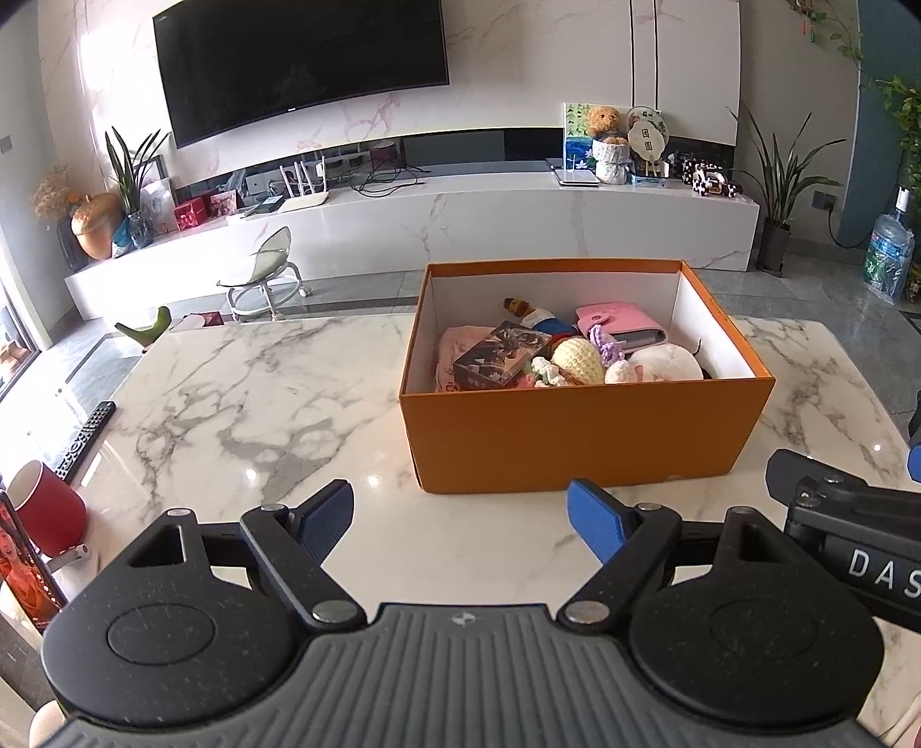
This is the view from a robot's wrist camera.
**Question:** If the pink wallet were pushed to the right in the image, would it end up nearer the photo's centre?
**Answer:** No.

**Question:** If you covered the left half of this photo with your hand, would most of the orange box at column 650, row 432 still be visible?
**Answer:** Yes.

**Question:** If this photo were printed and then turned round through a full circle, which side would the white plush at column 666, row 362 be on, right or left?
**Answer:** Right.

